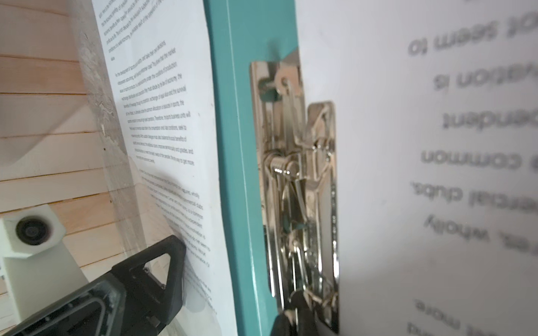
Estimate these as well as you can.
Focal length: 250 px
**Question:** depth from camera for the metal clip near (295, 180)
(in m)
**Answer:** 0.08

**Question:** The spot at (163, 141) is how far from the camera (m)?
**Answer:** 0.18

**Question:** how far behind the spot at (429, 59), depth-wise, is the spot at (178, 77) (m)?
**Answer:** 0.09

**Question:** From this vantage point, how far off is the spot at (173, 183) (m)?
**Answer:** 0.18

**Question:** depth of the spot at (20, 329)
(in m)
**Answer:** 0.14

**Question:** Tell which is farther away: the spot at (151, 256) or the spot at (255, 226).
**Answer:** spot at (151, 256)

